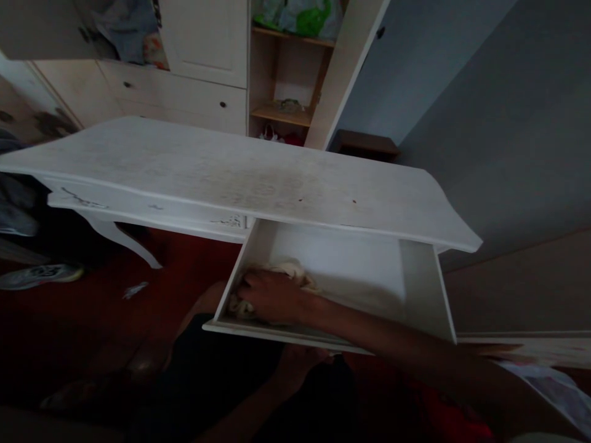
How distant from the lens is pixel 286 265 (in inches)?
14.69

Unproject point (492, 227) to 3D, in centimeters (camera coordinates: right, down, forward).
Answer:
(76.5, 3.4, 79.0)

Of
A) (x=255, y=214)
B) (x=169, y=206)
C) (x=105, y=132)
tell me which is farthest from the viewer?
(x=105, y=132)

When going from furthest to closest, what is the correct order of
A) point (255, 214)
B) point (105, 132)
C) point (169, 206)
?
1. point (105, 132)
2. point (169, 206)
3. point (255, 214)

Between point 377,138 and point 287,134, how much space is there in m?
0.798

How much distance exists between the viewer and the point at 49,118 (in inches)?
54.52

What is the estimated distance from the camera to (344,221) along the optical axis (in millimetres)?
386

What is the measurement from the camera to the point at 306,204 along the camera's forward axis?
0.400 meters

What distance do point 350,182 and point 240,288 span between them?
407mm

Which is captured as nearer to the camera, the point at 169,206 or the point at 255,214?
the point at 255,214

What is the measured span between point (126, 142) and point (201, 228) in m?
0.332

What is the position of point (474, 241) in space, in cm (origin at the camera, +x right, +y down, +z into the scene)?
(36.3, 5.6, 41.2)

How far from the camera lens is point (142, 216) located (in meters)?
0.447

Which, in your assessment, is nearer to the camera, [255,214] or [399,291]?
[255,214]

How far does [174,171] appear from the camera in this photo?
1.326ft

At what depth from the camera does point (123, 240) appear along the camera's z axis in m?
0.630

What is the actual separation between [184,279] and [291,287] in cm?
86.7

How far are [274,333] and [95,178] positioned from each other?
498mm

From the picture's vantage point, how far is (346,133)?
171.1 cm

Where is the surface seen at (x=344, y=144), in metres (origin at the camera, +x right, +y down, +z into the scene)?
(0.395, -0.848, 1.609)

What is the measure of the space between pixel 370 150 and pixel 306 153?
127.6cm

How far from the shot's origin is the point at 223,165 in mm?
453
